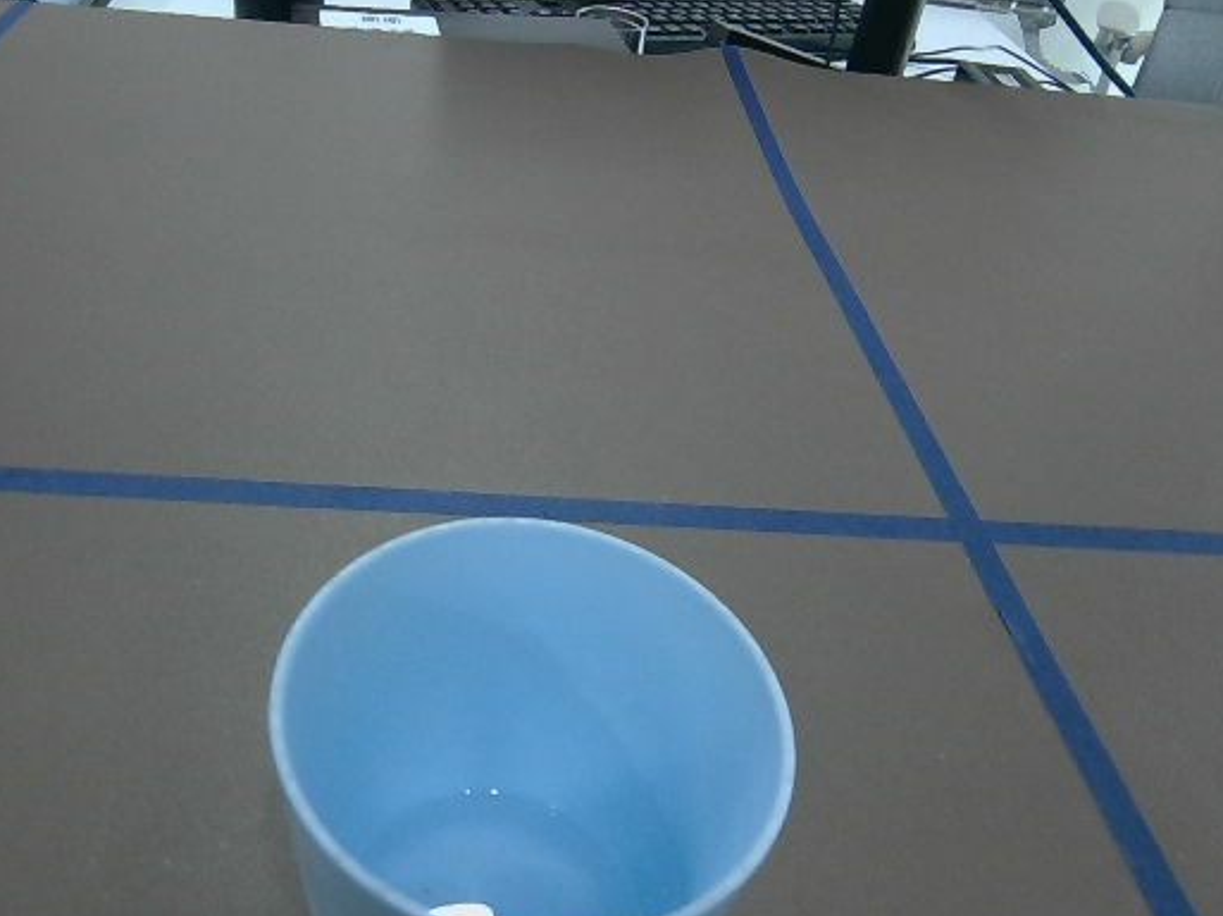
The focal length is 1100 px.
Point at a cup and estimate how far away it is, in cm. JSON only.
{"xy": [530, 735], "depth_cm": 21.7}
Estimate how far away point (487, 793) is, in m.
0.23
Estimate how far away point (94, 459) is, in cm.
31.7
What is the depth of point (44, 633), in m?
0.27
